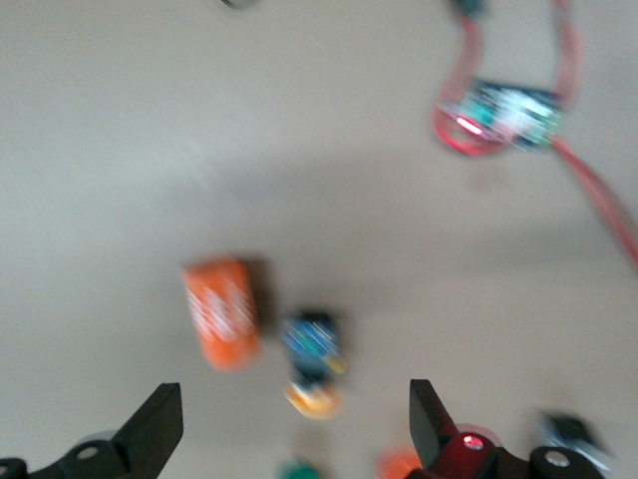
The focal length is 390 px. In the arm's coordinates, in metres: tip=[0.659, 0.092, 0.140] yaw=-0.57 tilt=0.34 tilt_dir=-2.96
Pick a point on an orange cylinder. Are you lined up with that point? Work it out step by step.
Orange cylinder: at (217, 284)
Where the gripper would land: (356, 266)
Error right in the image ≈ -0.101 m
Error up in the image ≈ -0.010 m
Image right, in the arm's axes = (cos(yaw), sin(yaw)) = (cos(-0.57), sin(-0.57)) = (0.842, -0.540)
Image up, in the arm's axes = (-sin(yaw), cos(yaw)) = (0.540, 0.842)
Move = error right × image right + error up × image up = -0.101 × (0.842, -0.540) + (-0.010) × (0.540, 0.842) = (-0.090, 0.046) m
Target = tip + move = (0.659, 0.092) + (-0.090, 0.046) = (0.569, 0.138) m
Distance to move = √((-0.090)² + 0.046²) = 0.101 m
Lined up (within 0.02 m)? 0.101 ≥ 0.02, so no
